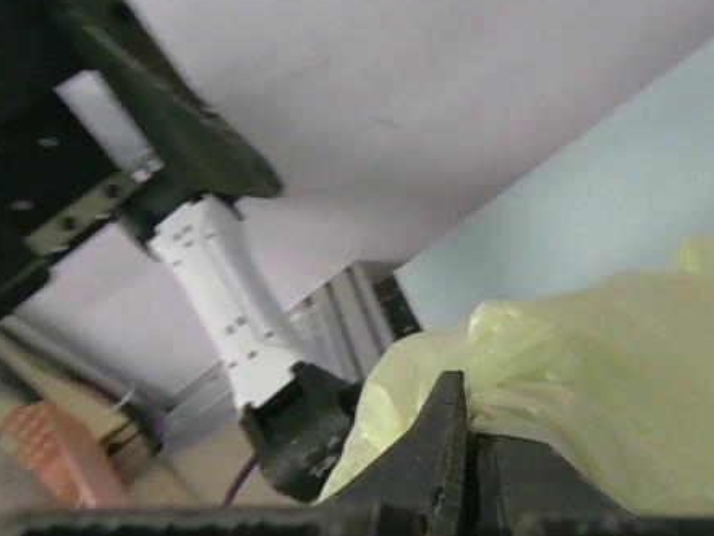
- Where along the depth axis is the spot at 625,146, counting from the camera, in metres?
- Looks like 0.673 metres.
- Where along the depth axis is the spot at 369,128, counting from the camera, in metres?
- Looks like 0.738 metres.
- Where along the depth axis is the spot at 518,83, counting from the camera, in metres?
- Looks like 0.741 metres.
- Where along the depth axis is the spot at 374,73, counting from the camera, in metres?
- Looks like 0.708 metres.
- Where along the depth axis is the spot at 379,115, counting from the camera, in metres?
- Looks like 0.732 metres.
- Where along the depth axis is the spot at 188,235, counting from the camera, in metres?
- Looks like 0.577 metres.
